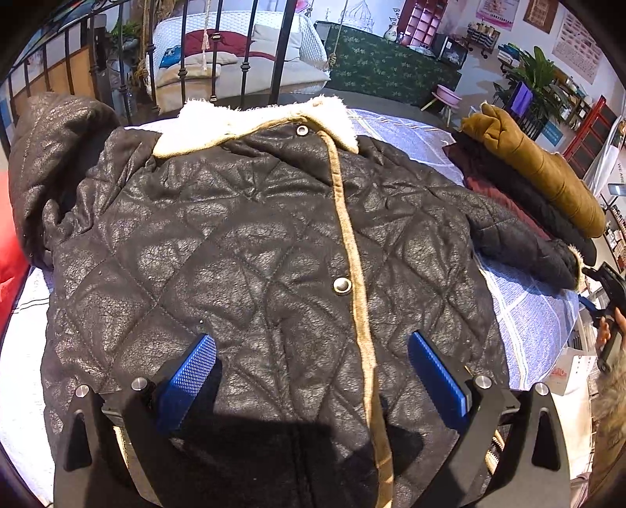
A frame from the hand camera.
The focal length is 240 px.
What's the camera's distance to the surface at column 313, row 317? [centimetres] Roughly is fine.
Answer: 15 centimetres
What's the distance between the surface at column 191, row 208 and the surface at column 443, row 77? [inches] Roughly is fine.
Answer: 126 inches
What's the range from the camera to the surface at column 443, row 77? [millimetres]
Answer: 1886 millimetres
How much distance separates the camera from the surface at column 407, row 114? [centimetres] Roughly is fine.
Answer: 194 centimetres
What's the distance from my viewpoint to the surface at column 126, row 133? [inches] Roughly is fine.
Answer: 8 inches
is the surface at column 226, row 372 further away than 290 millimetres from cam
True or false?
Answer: false
